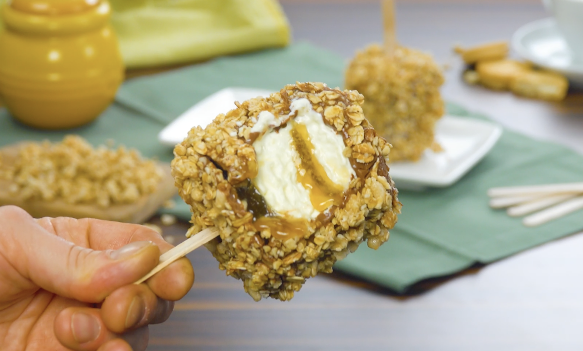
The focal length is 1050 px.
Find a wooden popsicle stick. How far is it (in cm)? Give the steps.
Pixel: (181, 251)
Endpoints: (134, 283), (215, 228)
Span in pixels = √((215 − 134)² + (283 − 228)²) = 98 px
True span ≈ 4.4 cm
Distance from the camera = focal length × true span ÷ span in pixels = 1050 × 4.4 ÷ 98 = 47.1 cm
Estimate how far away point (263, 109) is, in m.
0.47
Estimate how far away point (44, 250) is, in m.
0.49
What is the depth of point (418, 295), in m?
0.62
